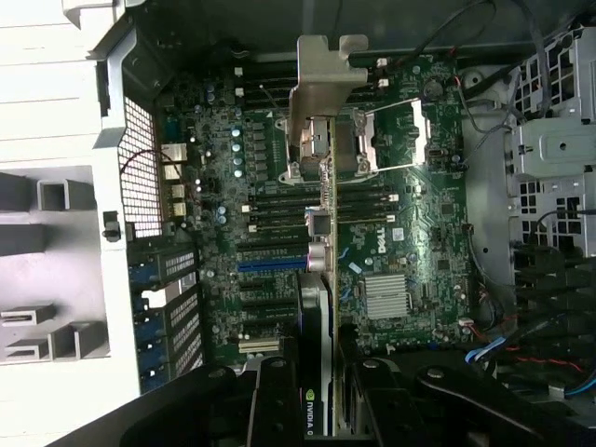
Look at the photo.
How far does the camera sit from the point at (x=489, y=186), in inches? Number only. 15.6
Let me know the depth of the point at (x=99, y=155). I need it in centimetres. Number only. 22.8
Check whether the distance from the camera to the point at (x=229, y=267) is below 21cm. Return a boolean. false
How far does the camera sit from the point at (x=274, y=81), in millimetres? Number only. 373
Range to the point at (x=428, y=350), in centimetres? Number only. 38.4
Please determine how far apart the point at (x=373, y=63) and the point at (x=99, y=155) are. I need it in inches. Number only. 10.8
